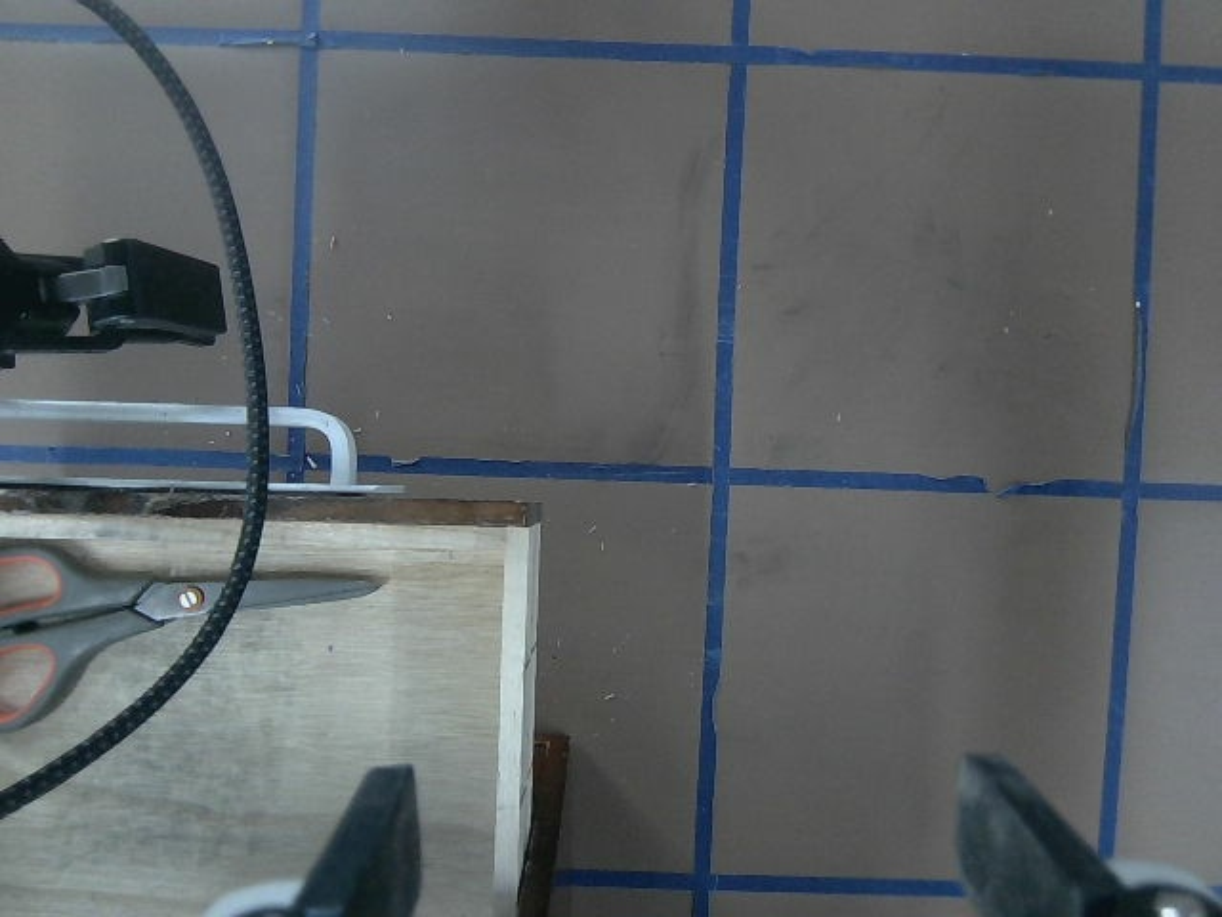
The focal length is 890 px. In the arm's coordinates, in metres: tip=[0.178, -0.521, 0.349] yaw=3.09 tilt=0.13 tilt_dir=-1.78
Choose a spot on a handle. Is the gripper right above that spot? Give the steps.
Handle: pixel (44, 663)
Going straight down, the gripper lands at: (629, 576)
Gap right in the image: about -0.260 m
Gap up in the image: about -0.019 m
Image right, in the arm's axes = (cos(yaw), sin(yaw)) = (cos(3.09), sin(3.09)) = (-0.999, 0.052)
Image up, in the arm's axes = (-sin(yaw), cos(yaw)) = (-0.052, -0.999)
Move = gap right * image right + gap up * image up = -0.260 * (-0.999, 0.052) + (-0.019) * (-0.052, -0.999) = (0.261, 0.005) m
New position = tip + move = (0.178, -0.521) + (0.261, 0.005) = (0.439, -0.516) m
Distance to move = sqrt(0.261^2 + 0.005^2) = 0.261 m
Lined up (within 0.02 m)? 0.261 >= 0.02, so no
